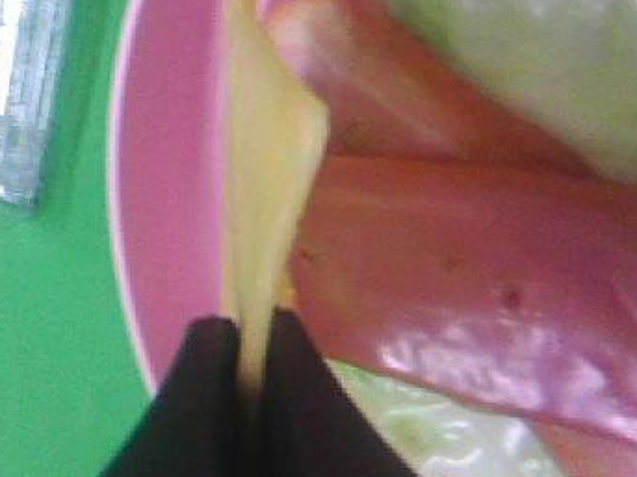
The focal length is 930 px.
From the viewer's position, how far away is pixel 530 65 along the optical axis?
0.155 m

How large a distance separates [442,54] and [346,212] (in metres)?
0.034

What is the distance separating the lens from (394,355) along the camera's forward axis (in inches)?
6.85

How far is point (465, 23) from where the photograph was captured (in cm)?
16.1

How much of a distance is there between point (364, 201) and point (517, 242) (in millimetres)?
29

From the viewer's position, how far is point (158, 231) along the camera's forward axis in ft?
0.714

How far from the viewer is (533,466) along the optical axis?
0.167 meters

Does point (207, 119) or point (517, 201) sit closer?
point (517, 201)

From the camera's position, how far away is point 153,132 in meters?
0.212

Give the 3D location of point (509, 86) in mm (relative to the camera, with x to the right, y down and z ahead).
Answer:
(32, -25, 157)

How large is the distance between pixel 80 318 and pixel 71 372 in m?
0.019

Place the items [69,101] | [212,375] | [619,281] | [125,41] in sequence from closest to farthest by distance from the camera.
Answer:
[212,375]
[619,281]
[125,41]
[69,101]

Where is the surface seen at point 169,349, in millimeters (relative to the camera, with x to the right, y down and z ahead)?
(-35, 26, 218)

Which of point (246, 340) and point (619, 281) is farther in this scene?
point (619, 281)

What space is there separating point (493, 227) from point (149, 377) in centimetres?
9.6

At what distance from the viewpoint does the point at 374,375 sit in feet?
0.599

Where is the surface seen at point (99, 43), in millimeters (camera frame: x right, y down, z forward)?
(-62, -55, 256)

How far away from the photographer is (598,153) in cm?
15.0

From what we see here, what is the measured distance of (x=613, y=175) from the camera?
0.149 metres

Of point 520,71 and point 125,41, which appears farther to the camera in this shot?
point 125,41

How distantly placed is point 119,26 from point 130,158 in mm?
57

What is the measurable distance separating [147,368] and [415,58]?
9.7 centimetres

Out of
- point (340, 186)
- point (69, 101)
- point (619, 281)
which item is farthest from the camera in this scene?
point (69, 101)
